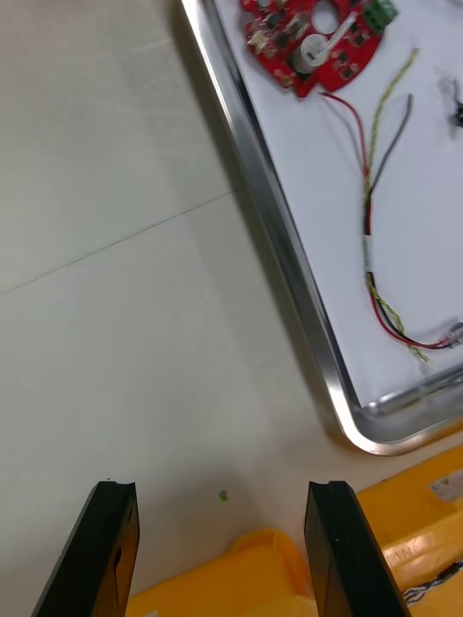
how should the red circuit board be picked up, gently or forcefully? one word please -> gently
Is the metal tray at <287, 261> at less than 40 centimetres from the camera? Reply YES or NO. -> YES.
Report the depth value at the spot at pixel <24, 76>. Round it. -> 21 centimetres.
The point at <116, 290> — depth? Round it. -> 24 centimetres.
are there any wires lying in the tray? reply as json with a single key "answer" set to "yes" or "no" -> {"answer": "yes"}
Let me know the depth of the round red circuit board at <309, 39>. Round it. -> 21 centimetres.
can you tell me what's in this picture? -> a metal-rimmed tray holding a red circuit board and some thin wires sits on a pale surface, with something glossy and yellow-orange below it and two dark gripper fingers at the bottom edge.
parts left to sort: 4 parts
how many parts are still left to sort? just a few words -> 4 parts left
